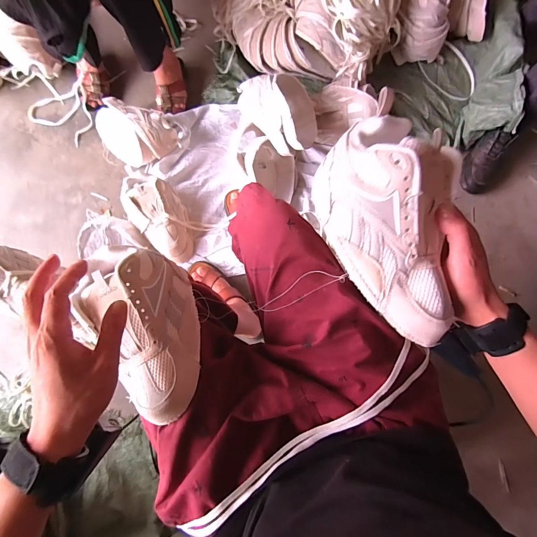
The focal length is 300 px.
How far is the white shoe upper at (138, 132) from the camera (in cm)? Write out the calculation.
Edge pixels: (94, 121), (178, 146)
Actual span: about 25.0 cm
Apparent span = sqrt((178 - 94)^2 + (146 - 121)^2) = 88 px
Distance from the camera = focal length * actual span / apparent span = 300 * 25.0 / 88 = 85.2 cm
